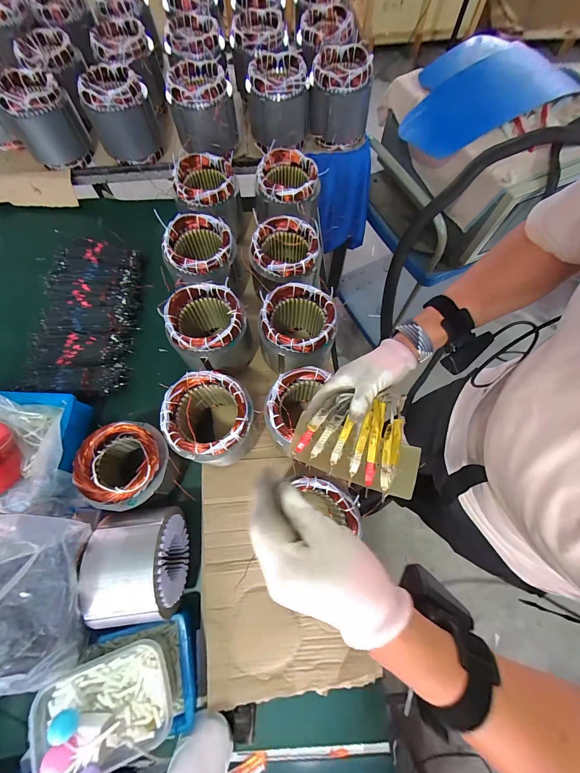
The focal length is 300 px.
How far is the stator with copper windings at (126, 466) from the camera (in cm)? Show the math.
Edges: (72, 471), (179, 471)
True size ≈ 19.4 cm
Apparent size = 179 - 72 = 107 px
Distance from the camera = focal length * true size / apparent size = 300 * 19.4 / 107 = 54.4 cm
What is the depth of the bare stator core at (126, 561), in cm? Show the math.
Edges: (133, 512), (133, 625)
True size ≈ 18.3 cm
Apparent size = 625 - 512 = 113 px
Distance from the camera = focal length * true size / apparent size = 300 * 18.3 / 113 = 48.6 cm
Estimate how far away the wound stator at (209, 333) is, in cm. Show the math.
Edges: (164, 327), (250, 327)
True size ≈ 17.7 cm
Apparent size = 250 - 164 = 86 px
Distance from the camera = focal length * true size / apparent size = 300 * 17.7 / 86 = 61.7 cm
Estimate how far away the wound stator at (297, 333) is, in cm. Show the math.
Edges: (290, 282), (290, 370)
True size ≈ 18.1 cm
Apparent size = 370 - 282 = 88 px
Distance from the camera = focal length * true size / apparent size = 300 * 18.1 / 88 = 61.7 cm
